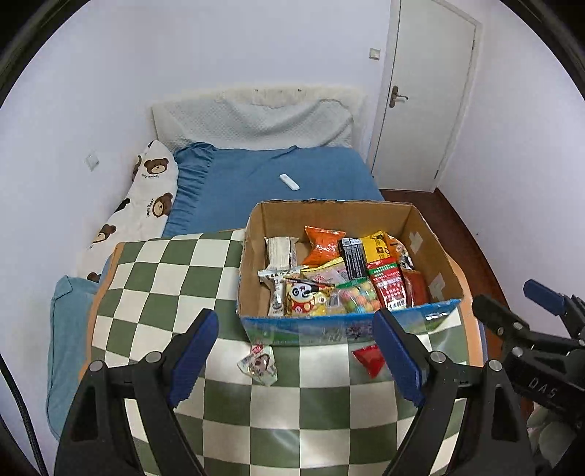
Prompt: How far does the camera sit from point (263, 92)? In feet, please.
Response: 4 ft

